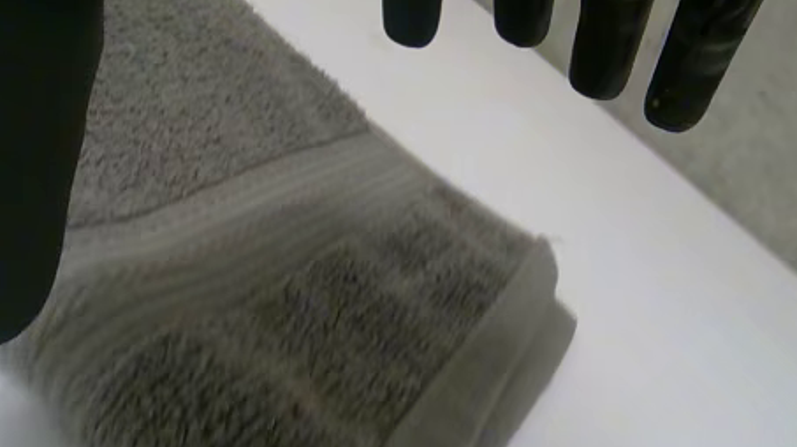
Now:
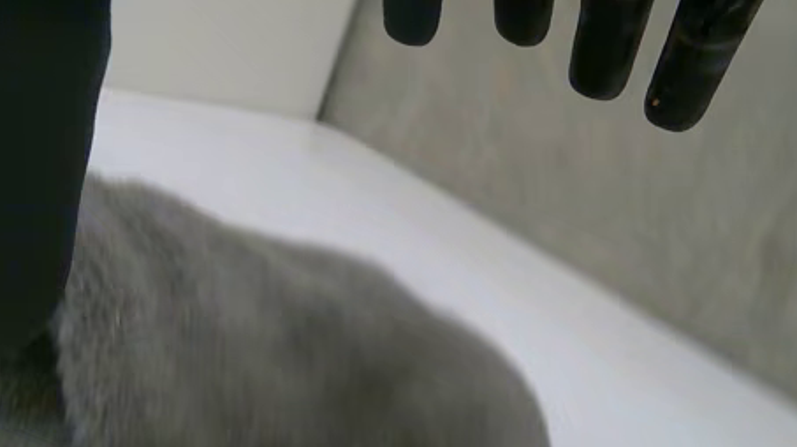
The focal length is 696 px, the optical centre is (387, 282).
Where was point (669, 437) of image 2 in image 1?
[370, 28]
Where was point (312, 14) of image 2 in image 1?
out of view
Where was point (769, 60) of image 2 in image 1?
out of view
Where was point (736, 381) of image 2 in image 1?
[470, 7]
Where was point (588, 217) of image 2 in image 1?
out of view
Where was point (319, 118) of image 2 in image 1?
out of view
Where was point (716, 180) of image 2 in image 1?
out of view
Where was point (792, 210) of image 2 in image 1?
out of view
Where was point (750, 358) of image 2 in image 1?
out of view
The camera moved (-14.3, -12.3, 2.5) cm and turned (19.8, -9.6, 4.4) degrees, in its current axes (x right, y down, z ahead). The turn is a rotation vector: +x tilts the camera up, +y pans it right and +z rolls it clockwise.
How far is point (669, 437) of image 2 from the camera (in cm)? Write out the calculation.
Same point in image 1: (370, 28)
Lens distortion: small
Corrected for the turn = (370, 28) rotated by (-19.8, 9.6, -4.4) degrees = (476, 276)
Shift in x = 476 − 669 = -193 px
Pixels from centre = 476 − 387 = 89 px
Depth = (focal length × move right − pixels from centre × move ahead) ÷ shift = (696 × (-14.3) − 89 × 2.5) ÷ (-193) = (-9952.8 − 222.5) ÷ (-193) = -10175.3 ÷ (-193) = 52.7 cm
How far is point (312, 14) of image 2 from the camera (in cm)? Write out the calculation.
Same point in image 1: out of view, so can't triangulate
Depth by eye ≈ 86.4 cm
